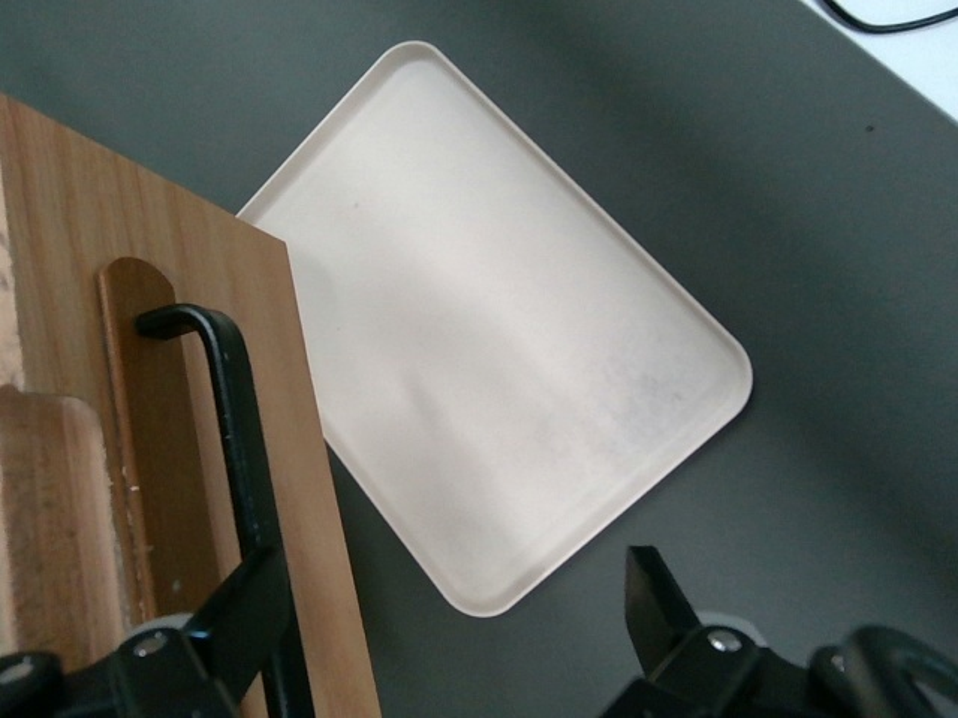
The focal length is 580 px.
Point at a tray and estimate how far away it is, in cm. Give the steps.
Position in the image: (517, 373)
Opposite edges: (284, 163), (627, 506)
Size in the image = √((627 − 284)² + (506 − 163)²) = 485 px
Real size ≈ 38.2 cm
Depth = focal length × real size ÷ size in the image = 580 × 38.2 ÷ 485 = 45.7 cm
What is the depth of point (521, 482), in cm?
41.3
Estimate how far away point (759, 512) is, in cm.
37.1
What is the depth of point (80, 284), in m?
0.179
